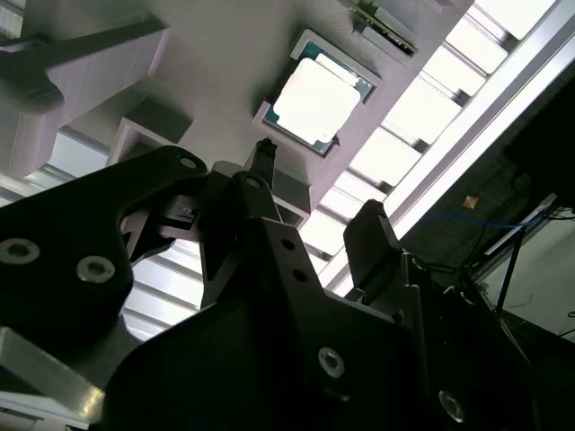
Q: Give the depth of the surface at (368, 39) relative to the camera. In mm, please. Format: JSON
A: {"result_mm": 195}
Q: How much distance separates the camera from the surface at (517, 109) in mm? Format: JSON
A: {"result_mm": 235}
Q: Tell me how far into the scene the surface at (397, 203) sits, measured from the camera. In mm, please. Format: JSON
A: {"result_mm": 277}
